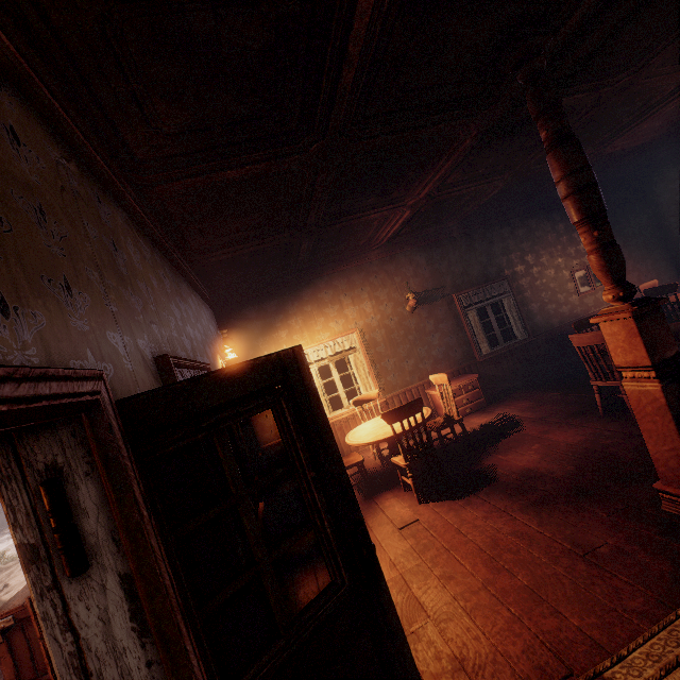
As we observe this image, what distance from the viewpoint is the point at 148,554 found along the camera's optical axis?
1.10m

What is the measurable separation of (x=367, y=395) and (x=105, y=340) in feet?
16.8

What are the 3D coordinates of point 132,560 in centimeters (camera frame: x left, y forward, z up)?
(65, 107, -69)

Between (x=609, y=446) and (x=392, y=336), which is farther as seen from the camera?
(x=392, y=336)

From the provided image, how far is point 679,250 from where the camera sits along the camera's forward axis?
912 centimetres

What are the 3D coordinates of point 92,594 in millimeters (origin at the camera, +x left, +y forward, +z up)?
(766, 1055, -789)

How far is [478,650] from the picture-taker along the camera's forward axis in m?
2.17

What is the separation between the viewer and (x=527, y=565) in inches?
106

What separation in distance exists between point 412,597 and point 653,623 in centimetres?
154

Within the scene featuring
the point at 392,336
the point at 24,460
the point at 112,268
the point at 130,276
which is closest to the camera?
the point at 24,460

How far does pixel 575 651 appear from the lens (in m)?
1.96

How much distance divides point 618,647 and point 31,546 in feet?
9.42

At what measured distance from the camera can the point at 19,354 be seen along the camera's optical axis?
99 cm

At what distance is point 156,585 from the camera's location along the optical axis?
109cm

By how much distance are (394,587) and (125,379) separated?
2810mm

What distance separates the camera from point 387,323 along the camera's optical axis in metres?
7.50

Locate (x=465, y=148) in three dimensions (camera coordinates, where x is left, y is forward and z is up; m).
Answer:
(-1.58, 4.25, 2.40)

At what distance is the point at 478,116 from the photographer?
363 centimetres

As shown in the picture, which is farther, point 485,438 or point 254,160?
point 485,438

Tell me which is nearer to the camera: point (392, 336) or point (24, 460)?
point (24, 460)

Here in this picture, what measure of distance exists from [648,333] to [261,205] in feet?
12.3

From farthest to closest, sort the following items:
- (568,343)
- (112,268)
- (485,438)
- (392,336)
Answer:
1. (568,343)
2. (392,336)
3. (485,438)
4. (112,268)

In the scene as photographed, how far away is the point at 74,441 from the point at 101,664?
0.68 metres
